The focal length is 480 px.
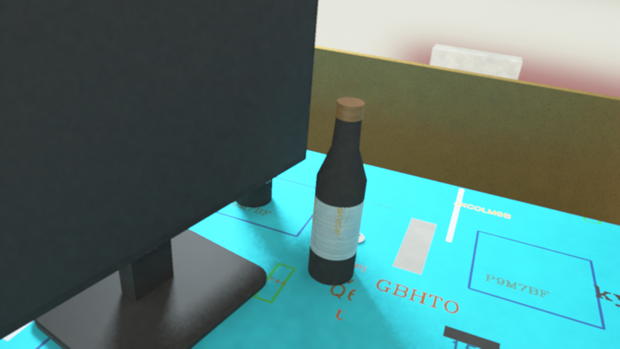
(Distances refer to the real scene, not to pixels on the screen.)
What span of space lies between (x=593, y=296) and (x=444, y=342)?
0.235 meters

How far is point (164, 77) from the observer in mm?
457

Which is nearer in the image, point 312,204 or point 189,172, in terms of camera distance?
point 189,172

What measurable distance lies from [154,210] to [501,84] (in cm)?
71.9

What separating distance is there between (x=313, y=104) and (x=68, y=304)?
70.8 cm

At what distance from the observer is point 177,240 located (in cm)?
64.3

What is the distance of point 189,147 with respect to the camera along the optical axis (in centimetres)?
51.6

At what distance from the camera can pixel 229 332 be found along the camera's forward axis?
523mm

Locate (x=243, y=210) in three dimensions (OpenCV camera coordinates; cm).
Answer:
(-10.2, 5.6, 73.6)

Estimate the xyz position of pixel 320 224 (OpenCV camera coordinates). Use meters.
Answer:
(0.012, 0.059, 0.569)

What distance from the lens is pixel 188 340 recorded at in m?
0.497

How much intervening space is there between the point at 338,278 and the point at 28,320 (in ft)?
1.092

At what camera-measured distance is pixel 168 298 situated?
54.7 centimetres

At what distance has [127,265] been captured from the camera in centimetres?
52.0

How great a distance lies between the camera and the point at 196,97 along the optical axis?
501 millimetres

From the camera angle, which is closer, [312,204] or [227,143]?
[227,143]

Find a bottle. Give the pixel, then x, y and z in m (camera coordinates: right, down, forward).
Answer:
(339, 199), at (0.033, 0.028, 0.542)

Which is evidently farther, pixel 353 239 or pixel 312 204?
pixel 312 204
